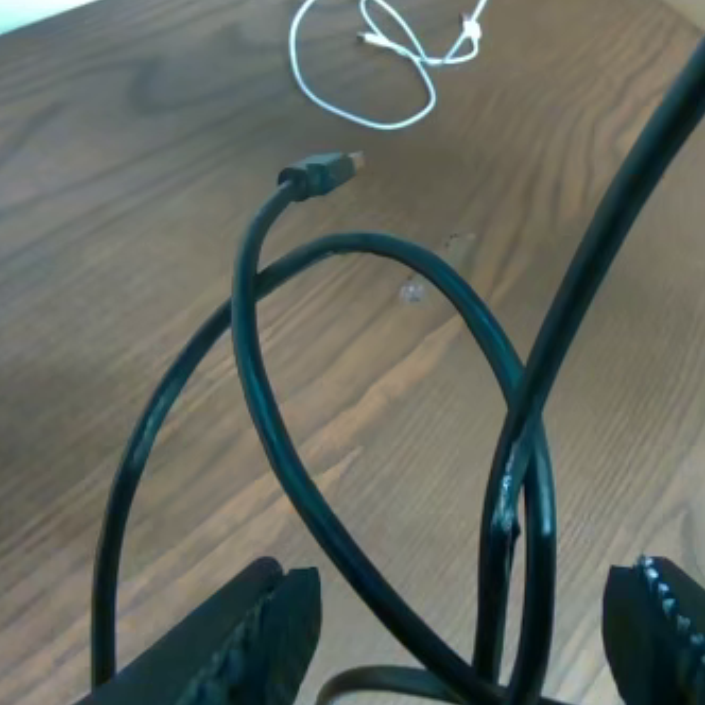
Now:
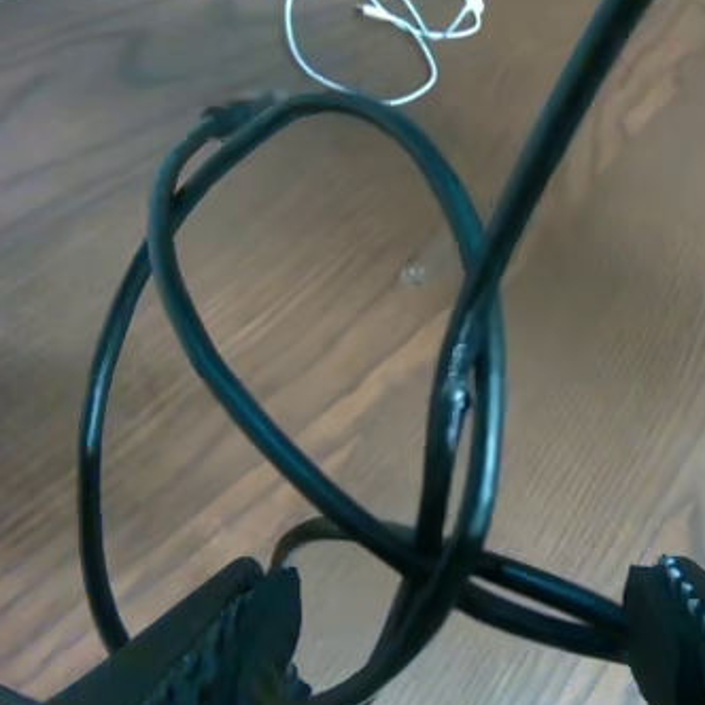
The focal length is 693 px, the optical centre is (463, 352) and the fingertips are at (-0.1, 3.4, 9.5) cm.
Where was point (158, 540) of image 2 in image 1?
[167, 545]
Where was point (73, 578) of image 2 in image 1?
[84, 588]
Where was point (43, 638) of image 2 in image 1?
[59, 638]
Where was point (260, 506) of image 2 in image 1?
[262, 514]
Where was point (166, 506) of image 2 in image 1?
[175, 513]
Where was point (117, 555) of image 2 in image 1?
[130, 559]
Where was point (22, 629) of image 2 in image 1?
[40, 629]
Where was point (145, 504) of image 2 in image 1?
[155, 511]
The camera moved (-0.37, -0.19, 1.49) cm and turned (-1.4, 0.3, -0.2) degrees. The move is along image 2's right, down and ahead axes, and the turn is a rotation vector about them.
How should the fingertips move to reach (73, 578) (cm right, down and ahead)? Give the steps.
Match in image 1: (84, 588)
Lens distortion: small
With the camera's turn undone = (84, 588) rotated by (1.4, -0.3, 0.2) degrees = (82, 569)
Disparity in x = 82 - 73 = 9 px, too small to triangulate
Depth by eye ≈ 29.4 cm
Right of the camera ≈ -16.8 cm
Down from the camera ≈ 9.7 cm
Offset = (right, down, depth) - fingertips = (-16.8, 9.7, 29.4) - (-0.1, 3.4, 9.5) = (-16.7, 6.3, 19.9) cm
Between the fingers? no
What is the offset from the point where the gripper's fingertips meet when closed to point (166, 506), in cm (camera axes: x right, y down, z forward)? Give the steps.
Match in image 1: (175, 513)
Lens distortion: small
With the camera's turn undone = (175, 513) rotated by (1.4, -0.3, 0.2) degrees = (172, 495)
Disparity in y = 495 - 506 = -11 px
Pixels from centre = 495 - 352 = 143 px
Depth = (focal length * move down - pixels from centre * move ahead) / disparity = (693 * (-0.19) - 143 * 1.49) / (-11) = (-131.67 - 213.07) / (-11) = -344.74 / (-11) = 31.3 cm
Right of the camera = (x - centre x) * depth / focal length = (166 - 463) * 31.3 / 693 = -13.4 cm
Down from the camera = (y - centre y) * depth / focal length = (506 - 352) * 31.3 / 693 = 7.0 cm
Offset = (right, down, depth) - fingertips = (-13.4, 7.0, 31.3) - (-0.1, 3.4, 9.5) = (-13.3, 3.6, 21.8) cm
Between the fingers? no
